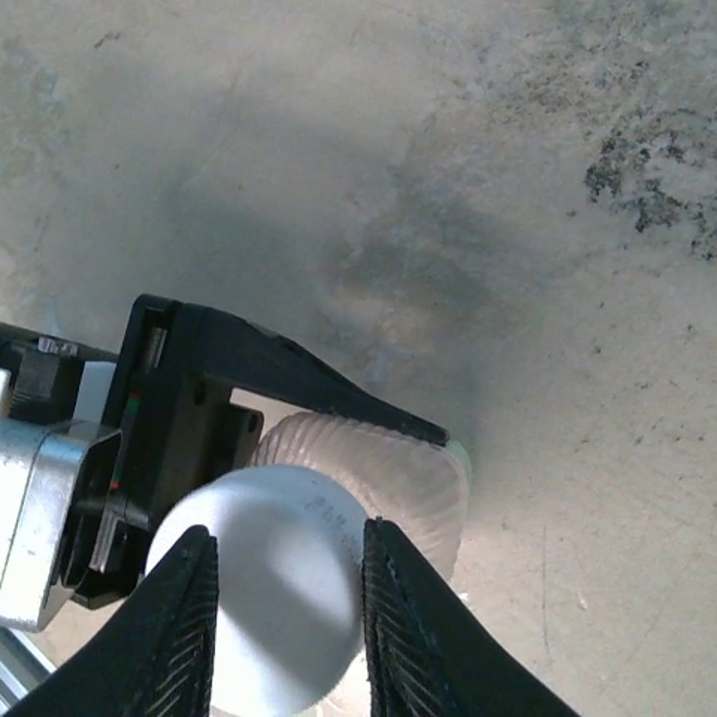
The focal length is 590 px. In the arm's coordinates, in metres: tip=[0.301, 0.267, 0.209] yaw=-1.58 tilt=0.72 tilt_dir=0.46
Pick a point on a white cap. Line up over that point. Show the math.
White cap: at (287, 526)
Where the gripper would land: (301, 549)
Gap right in the picture ≈ -0.002 m
Gap up in the picture ≈ 0.004 m
Picture right, in the arm's axes = (cos(yaw), sin(yaw)) = (cos(-1.58), sin(-1.58)) = (-0.009, -1.000)
Picture up, in the arm's axes = (-sin(yaw), cos(yaw)) = (1.000, -0.009)
Move = gap right × picture right + gap up × picture up = -0.002 × (-0.009, -1.000) + 0.004 × (1.000, -0.009) = (0.004, 0.002) m
Target = tip + move = (0.301, 0.267) + (0.004, 0.002) = (0.305, 0.269) m
Distance to move = √(0.004² + 0.002²) = 0.004 m
Lined up before moving (within 0.02 m)? 0.004 < 0.02, so yes
